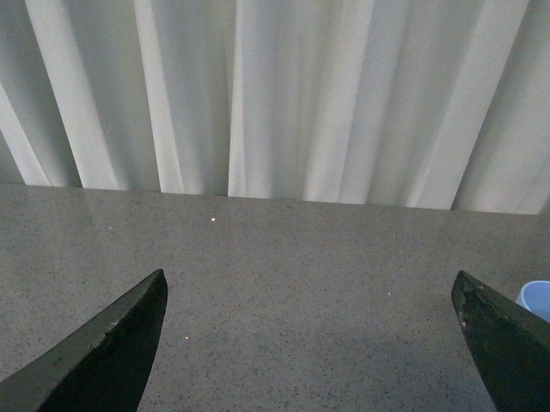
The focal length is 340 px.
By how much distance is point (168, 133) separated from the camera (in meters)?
0.588

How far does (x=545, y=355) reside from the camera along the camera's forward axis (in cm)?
6.9

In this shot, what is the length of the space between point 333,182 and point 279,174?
0.104 m

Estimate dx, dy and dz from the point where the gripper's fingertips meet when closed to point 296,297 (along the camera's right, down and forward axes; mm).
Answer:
(21, 93, 354)

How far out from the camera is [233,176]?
64.5 cm

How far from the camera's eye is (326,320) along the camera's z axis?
0.425 m

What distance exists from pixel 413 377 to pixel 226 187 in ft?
1.546

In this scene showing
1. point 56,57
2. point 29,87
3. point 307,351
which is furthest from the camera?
point 29,87

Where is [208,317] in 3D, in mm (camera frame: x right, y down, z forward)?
(-82, 131, 423)

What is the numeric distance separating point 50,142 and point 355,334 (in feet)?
2.098

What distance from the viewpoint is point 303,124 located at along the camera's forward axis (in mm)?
607

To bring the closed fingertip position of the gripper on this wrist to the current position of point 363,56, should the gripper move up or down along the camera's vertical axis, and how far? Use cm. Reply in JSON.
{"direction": "up", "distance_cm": 24.8}

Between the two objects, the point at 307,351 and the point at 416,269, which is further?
the point at 416,269

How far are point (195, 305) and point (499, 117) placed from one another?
1.865 ft

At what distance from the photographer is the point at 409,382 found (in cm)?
35.8

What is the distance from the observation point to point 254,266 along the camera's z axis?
506 mm

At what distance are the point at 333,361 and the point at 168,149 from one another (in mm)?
442

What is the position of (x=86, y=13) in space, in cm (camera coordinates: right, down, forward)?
(-28.0, -29.5, 50.5)

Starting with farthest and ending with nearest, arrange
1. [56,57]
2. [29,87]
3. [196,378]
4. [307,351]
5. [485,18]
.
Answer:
[29,87]
[56,57]
[485,18]
[307,351]
[196,378]

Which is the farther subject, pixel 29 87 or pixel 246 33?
pixel 29 87

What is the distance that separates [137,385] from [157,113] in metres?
0.552

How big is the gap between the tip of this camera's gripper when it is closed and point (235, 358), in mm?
314

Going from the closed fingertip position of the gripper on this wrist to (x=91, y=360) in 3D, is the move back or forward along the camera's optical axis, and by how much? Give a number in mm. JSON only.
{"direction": "back", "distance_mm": 36}

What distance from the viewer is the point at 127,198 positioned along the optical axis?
658 mm

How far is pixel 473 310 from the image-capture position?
89 mm

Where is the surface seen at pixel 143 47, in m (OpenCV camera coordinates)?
(-0.195, -0.243, 0.506)
